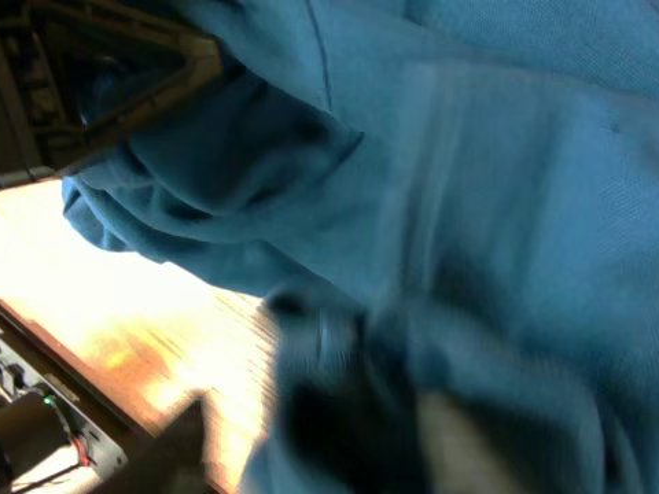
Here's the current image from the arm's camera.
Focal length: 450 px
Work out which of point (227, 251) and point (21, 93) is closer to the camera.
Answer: Point (21, 93) is closer.
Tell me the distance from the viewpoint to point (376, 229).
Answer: The camera is 203 millimeters from point (376, 229).
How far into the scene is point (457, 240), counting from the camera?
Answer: I'd estimate 180 millimeters.
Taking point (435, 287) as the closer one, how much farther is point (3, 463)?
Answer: My estimate is 176 millimeters.
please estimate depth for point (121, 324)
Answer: Somewhere near 374 millimeters.
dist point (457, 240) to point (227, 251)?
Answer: It comes to 126 millimeters.
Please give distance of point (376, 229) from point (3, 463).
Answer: Looks like 381 millimeters.
